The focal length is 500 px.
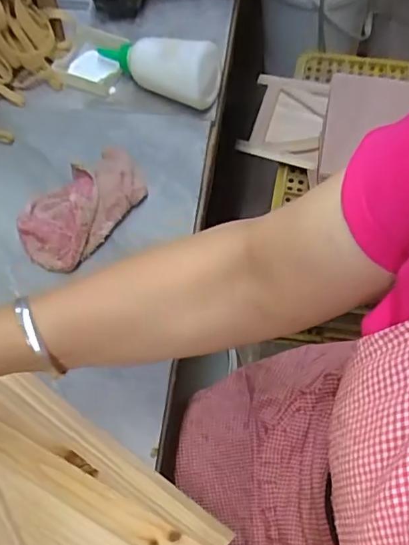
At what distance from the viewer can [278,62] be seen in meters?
1.514

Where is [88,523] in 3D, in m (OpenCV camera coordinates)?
(-0.097, 0.208, 0.388)

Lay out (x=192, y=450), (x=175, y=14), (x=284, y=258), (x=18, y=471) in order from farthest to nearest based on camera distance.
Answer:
(x=175, y=14) > (x=192, y=450) > (x=18, y=471) > (x=284, y=258)

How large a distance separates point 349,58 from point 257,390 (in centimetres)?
96.0

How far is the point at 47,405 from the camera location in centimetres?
47.4

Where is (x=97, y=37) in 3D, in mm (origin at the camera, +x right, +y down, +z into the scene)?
(-126, -274, 718)

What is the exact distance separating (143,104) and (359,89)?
30.3 cm

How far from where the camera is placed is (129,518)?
0.377 meters

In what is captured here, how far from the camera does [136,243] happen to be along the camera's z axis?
0.572 metres

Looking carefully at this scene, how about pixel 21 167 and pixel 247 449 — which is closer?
pixel 247 449

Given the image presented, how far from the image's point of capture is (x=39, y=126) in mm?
666

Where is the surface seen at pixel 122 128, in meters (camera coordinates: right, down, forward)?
(-0.092, -0.155, 0.651)

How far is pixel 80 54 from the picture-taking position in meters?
0.712

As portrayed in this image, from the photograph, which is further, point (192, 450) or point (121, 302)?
point (192, 450)

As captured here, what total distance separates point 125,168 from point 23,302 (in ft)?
0.904

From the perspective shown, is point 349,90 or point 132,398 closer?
point 132,398

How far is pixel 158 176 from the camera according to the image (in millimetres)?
612

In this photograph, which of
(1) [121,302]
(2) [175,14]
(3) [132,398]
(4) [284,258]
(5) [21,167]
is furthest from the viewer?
(2) [175,14]

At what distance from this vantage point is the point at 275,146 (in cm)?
110.4

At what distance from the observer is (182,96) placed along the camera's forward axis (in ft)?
2.137

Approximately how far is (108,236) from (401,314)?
1.249 feet

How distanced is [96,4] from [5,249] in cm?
33.5

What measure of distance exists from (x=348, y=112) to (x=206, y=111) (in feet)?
0.699
